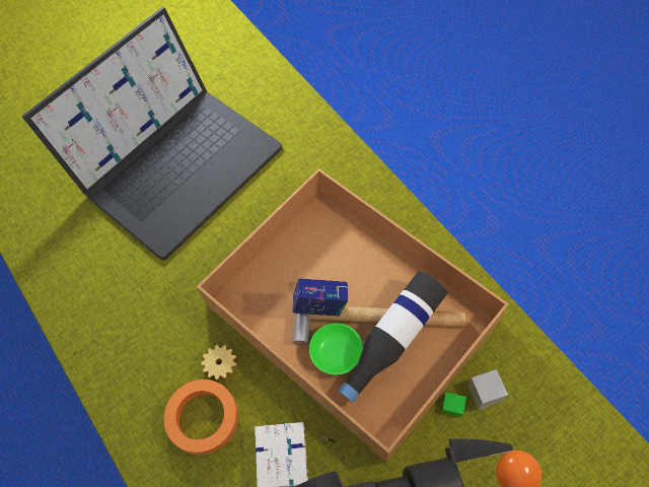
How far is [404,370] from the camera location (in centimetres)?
106.5

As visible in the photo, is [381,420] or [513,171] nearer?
[381,420]

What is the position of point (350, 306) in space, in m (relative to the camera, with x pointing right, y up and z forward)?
(0.043, -0.106, 1.100)

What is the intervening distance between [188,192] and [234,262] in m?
0.20

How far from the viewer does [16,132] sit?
1.33 meters

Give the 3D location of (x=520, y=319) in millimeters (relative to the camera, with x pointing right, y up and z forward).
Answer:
(328, -126, 1100)

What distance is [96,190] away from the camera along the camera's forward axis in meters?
1.24

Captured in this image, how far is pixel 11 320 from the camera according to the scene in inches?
74.82

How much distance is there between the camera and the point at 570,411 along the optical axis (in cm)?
102.6

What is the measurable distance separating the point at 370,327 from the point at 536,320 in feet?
2.93

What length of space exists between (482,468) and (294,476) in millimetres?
283

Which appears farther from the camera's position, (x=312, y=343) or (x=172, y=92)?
(x=172, y=92)

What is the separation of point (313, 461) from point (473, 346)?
300 millimetres

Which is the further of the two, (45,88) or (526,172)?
(526,172)

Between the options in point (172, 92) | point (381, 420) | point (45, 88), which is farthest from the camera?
point (45, 88)

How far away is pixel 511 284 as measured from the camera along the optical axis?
1.88 m

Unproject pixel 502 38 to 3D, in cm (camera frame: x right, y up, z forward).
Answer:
(62.6, 72.2, 231.7)

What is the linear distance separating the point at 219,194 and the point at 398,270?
0.36 metres

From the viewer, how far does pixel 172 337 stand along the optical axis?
3.651 feet

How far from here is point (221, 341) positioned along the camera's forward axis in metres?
1.10

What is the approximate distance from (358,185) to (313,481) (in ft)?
1.97

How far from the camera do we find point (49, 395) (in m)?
1.79

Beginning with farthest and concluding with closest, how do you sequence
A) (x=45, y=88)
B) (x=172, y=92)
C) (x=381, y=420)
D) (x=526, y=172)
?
(x=526, y=172) → (x=45, y=88) → (x=172, y=92) → (x=381, y=420)
